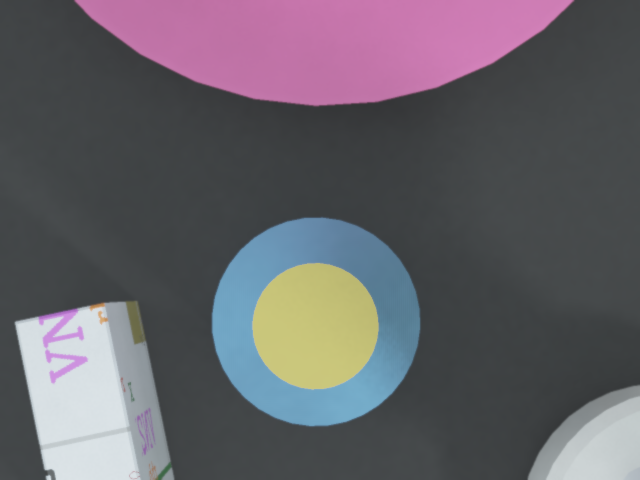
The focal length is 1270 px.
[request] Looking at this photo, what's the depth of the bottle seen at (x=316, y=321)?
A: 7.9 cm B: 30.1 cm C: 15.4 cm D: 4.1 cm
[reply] B: 30.1 cm
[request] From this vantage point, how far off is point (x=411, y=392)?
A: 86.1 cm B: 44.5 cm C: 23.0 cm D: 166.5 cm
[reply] B: 44.5 cm
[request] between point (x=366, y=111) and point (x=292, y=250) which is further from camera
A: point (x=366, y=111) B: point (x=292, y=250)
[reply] A: point (x=366, y=111)
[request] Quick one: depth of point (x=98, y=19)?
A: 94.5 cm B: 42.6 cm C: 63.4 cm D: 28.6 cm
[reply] B: 42.6 cm
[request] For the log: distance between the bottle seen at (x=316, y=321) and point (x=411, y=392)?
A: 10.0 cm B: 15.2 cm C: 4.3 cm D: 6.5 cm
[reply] B: 15.2 cm
